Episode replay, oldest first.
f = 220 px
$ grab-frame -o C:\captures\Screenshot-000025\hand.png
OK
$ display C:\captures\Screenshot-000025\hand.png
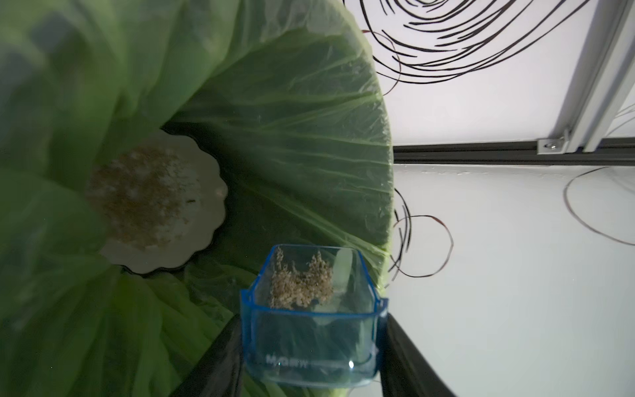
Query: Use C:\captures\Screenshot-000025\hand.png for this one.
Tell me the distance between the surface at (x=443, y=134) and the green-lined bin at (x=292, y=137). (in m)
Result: In the real scene, the surface at (x=443, y=134) and the green-lined bin at (x=292, y=137) are separated by 0.402 meters, point to point.
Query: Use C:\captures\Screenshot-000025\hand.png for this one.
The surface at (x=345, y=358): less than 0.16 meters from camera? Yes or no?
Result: Yes.
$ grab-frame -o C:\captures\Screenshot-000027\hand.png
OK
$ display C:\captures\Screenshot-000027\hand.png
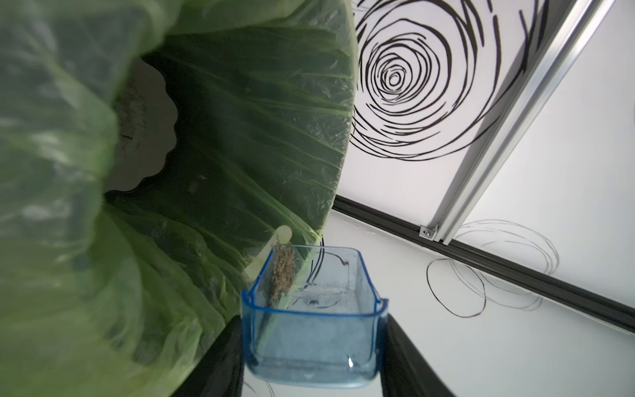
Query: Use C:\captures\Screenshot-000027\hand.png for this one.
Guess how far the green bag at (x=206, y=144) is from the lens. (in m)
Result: The scene depth at the green bag at (x=206, y=144) is 0.257 meters.
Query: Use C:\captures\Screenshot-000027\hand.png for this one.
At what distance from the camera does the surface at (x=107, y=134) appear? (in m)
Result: From where the picture was taken, the surface at (x=107, y=134) is about 0.047 meters away.
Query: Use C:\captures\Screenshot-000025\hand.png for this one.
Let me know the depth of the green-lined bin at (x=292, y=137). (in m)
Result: Measured from the camera, the green-lined bin at (x=292, y=137) is 0.188 meters away.
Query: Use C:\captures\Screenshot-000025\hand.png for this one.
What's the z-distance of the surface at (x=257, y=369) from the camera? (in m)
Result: The surface at (x=257, y=369) has a depth from the camera of 0.066 meters.
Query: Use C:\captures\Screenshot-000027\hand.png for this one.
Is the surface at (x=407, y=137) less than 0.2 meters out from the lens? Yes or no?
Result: No.
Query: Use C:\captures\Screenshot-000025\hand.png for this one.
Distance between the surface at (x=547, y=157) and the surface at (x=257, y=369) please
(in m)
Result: The direct distance between the surface at (x=547, y=157) and the surface at (x=257, y=369) works out to 0.540 meters.
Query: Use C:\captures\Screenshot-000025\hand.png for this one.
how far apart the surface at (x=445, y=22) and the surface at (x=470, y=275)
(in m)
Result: The distance from the surface at (x=445, y=22) to the surface at (x=470, y=275) is 0.366 meters.
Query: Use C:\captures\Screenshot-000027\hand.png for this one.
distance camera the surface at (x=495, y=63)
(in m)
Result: The distance from the camera to the surface at (x=495, y=63) is 0.300 meters.
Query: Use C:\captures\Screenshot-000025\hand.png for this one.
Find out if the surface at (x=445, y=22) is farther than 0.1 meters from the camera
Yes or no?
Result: Yes.
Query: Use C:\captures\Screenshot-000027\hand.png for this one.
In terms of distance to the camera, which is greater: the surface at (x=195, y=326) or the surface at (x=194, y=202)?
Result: In terms of distance to the camera, between the surface at (x=195, y=326) and the surface at (x=194, y=202) the larger belongs to the surface at (x=194, y=202).
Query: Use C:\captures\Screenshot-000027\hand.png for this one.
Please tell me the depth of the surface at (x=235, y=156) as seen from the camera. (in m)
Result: The surface at (x=235, y=156) sits 0.245 meters from the camera.
